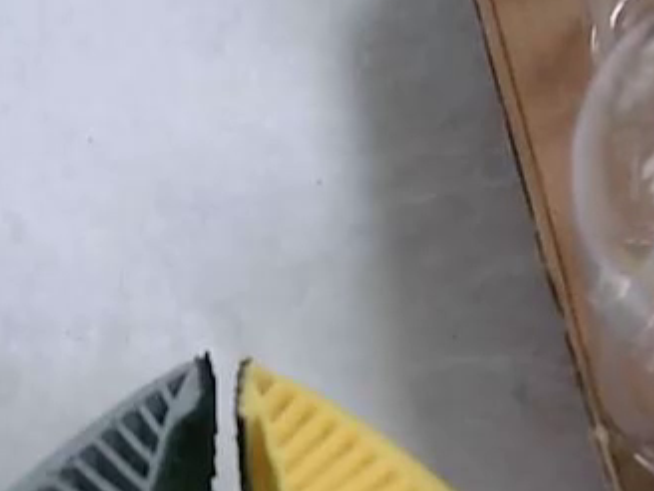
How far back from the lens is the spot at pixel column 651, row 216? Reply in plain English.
The spot at pixel column 651, row 216 appears at a camera distance of 17.6 cm.
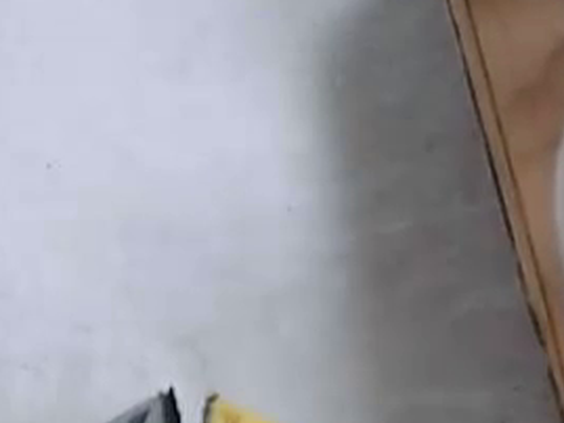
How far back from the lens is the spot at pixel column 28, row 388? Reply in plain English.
The spot at pixel column 28, row 388 appears at a camera distance of 20.1 cm.
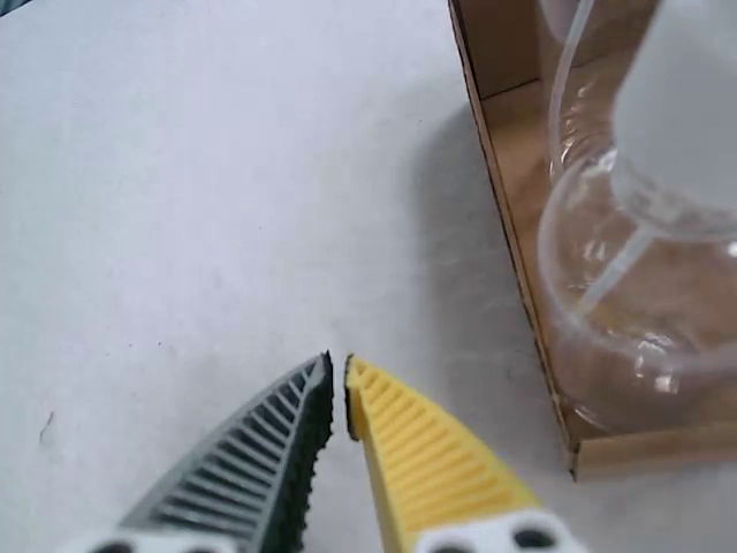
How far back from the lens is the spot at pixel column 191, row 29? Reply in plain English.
The spot at pixel column 191, row 29 appears at a camera distance of 30.5 cm.
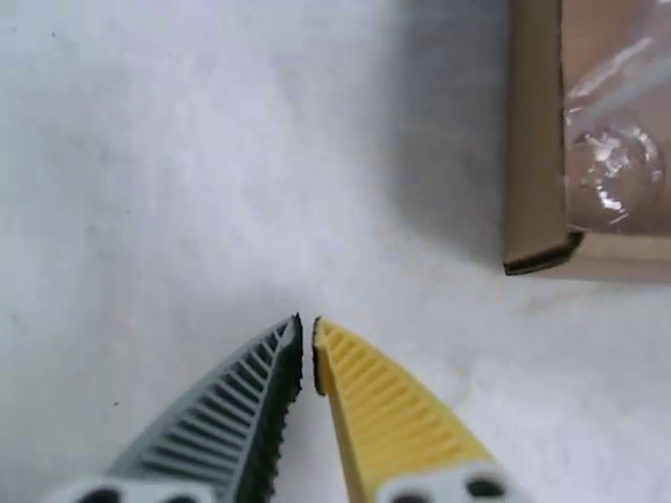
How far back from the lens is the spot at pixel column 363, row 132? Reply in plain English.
The spot at pixel column 363, row 132 appears at a camera distance of 15.0 cm.
